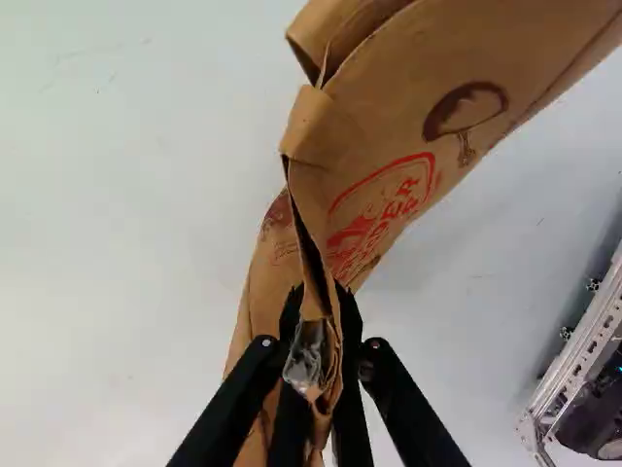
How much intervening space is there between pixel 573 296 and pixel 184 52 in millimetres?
746

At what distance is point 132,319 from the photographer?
0.499 metres

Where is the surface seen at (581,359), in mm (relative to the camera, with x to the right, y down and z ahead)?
(440, 193, 370)

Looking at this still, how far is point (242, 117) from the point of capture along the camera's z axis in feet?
1.131

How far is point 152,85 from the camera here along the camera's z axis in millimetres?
338

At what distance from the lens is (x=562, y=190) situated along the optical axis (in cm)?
34.6

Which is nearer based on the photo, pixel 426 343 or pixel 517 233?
pixel 517 233

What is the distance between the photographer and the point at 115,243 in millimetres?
436

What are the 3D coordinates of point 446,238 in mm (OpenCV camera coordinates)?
(214, -9, 387)

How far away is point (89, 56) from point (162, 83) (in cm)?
11.9

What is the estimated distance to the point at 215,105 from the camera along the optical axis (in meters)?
0.342

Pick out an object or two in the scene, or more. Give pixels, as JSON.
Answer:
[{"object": "brown paper grocery bag", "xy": [419, 108]}]

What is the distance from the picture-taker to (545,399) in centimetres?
41.2

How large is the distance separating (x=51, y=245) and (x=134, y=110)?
1.105 feet

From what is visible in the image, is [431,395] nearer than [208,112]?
No

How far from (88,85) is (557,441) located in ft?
3.272

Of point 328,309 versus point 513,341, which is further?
point 513,341

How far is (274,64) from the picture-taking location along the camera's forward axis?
0.319 m
